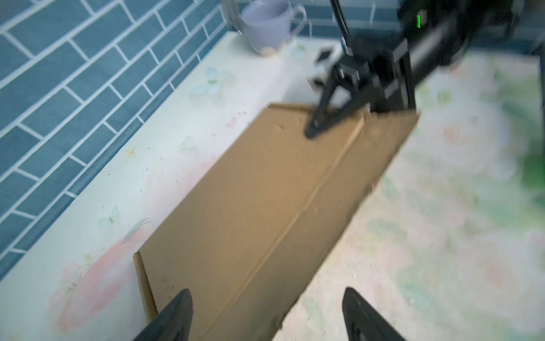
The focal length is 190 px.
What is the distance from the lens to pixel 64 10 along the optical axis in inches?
12.84

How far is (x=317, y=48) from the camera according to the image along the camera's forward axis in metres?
0.489

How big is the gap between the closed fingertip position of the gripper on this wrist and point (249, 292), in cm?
7.4

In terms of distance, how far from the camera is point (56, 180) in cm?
38.8

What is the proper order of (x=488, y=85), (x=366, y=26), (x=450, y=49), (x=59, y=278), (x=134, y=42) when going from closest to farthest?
1. (x=450, y=49)
2. (x=59, y=278)
3. (x=488, y=85)
4. (x=134, y=42)
5. (x=366, y=26)

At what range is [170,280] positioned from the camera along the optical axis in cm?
20.8

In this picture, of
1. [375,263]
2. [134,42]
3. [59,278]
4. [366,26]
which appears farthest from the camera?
[366,26]

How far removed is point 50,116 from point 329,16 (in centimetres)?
65.6

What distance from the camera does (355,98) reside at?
189 mm

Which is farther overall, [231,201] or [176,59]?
[176,59]

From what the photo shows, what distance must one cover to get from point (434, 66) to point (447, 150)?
17.9cm

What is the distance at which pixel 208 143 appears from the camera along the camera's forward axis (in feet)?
1.316

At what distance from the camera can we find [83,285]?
308 mm

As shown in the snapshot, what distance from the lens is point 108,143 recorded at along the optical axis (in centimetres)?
44.8

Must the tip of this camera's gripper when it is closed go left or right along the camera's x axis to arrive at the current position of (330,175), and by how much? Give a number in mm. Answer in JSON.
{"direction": "right", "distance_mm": 63}

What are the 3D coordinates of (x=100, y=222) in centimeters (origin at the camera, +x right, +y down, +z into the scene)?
(-31.0, 6.2, 35.9)

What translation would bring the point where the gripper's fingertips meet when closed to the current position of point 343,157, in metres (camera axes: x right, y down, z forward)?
(0.078, -0.077, 0.093)

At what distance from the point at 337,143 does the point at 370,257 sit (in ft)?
0.513

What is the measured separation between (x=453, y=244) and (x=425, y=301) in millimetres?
81

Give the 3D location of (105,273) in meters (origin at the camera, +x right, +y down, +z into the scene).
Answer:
(-0.260, 0.131, 0.310)

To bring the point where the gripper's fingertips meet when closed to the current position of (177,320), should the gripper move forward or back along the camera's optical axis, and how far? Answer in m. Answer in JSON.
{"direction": "back", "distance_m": 0.018}

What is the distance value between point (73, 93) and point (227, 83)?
1.008 ft

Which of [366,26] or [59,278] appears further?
[366,26]

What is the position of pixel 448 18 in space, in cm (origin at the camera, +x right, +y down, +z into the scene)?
(16.8, -14.3, 17.5)

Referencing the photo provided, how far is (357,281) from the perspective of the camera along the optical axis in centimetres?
24.4

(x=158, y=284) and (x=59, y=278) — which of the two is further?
(x=59, y=278)

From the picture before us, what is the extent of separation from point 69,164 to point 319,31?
688 millimetres
